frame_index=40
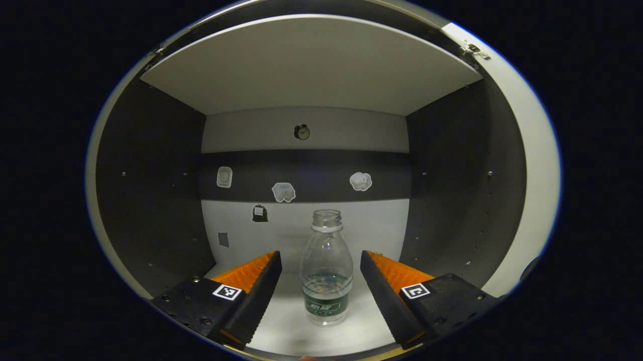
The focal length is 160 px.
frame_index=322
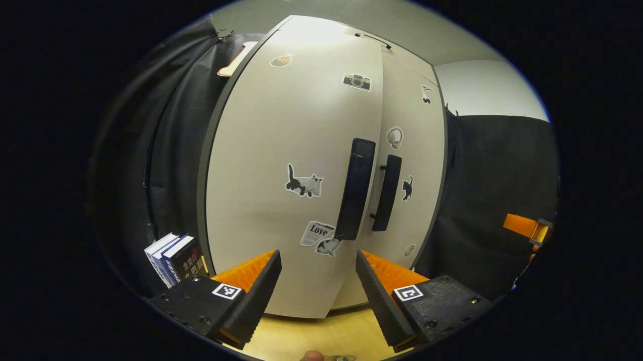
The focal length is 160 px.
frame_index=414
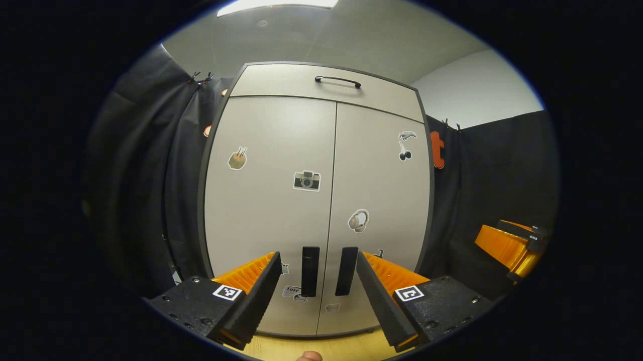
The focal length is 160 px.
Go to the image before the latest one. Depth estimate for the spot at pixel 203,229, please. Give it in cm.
21.0 centimetres
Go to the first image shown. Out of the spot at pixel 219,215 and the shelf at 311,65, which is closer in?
the shelf at 311,65
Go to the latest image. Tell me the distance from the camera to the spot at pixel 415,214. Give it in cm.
29.7 centimetres
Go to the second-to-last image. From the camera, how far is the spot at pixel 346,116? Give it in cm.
21.5 centimetres
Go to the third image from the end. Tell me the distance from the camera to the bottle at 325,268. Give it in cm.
14.9 centimetres
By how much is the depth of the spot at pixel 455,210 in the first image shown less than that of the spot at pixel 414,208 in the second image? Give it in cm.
12.5 centimetres
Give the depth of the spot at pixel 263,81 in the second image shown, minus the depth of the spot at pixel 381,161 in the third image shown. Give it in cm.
-9.3 centimetres
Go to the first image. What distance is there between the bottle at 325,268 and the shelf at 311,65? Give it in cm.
28.7 centimetres
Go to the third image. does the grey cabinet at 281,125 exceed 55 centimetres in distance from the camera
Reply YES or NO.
NO
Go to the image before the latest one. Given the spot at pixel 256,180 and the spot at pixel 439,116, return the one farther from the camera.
the spot at pixel 439,116
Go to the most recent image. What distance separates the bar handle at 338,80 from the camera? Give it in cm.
31.2 centimetres
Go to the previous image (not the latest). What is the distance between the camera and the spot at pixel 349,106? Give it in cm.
21.4 centimetres
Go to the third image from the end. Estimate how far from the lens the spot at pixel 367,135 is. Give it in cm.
30.6 centimetres
